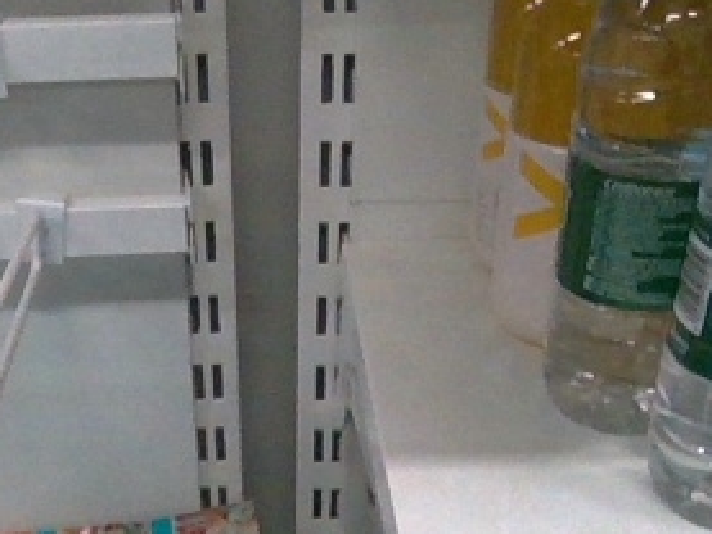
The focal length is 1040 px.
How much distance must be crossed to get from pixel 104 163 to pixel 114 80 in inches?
1.80

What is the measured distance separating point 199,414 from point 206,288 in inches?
3.47

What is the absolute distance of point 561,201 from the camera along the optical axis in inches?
16.44

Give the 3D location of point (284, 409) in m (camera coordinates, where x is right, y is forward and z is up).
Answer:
(-0.046, 0.662, -0.092)

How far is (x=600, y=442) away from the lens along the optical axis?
42.8cm

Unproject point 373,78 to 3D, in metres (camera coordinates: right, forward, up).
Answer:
(0.009, 0.558, 0.100)

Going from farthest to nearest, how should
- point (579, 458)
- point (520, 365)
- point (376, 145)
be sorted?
point (376, 145), point (520, 365), point (579, 458)

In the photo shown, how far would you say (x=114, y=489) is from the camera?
2.150 ft

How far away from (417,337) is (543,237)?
3.14 inches

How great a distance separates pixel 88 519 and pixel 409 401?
306 mm

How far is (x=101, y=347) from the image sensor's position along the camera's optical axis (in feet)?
1.996

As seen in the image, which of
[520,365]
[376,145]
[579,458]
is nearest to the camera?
[579,458]

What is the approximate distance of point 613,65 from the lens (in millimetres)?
376

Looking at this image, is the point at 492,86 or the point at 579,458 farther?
the point at 492,86

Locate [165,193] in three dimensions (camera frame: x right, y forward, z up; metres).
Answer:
(-0.104, 0.565, 0.040)

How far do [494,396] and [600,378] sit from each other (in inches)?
2.00

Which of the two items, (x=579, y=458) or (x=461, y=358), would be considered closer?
(x=579, y=458)

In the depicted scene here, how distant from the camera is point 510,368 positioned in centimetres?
48.0

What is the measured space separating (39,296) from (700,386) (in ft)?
1.229

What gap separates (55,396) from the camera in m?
0.617

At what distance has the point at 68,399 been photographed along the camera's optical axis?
2.035 ft

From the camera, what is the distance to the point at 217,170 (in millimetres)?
578
